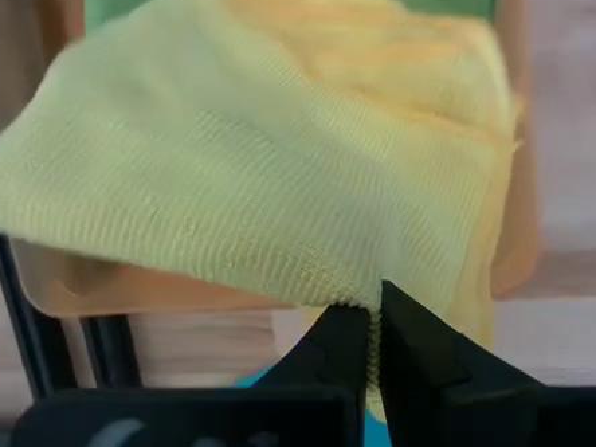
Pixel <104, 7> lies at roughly 0.210 m from the camera.
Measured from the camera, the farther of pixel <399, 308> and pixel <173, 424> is pixel <399, 308>.
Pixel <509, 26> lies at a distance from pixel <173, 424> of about 0.241 m.
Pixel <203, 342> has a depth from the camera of 0.296 m.
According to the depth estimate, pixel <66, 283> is 0.249 m from the camera.
